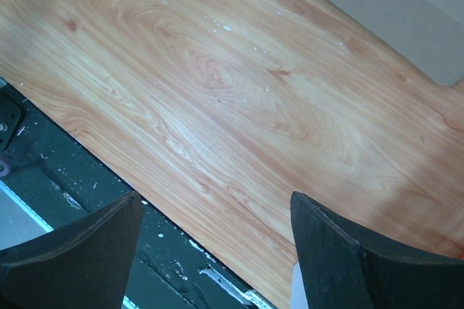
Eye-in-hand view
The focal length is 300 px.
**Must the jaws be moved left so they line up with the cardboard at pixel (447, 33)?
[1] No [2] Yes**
1

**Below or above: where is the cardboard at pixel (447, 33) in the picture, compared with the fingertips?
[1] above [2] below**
1

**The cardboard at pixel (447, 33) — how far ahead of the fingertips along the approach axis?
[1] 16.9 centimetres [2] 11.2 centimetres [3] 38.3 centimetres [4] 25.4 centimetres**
1

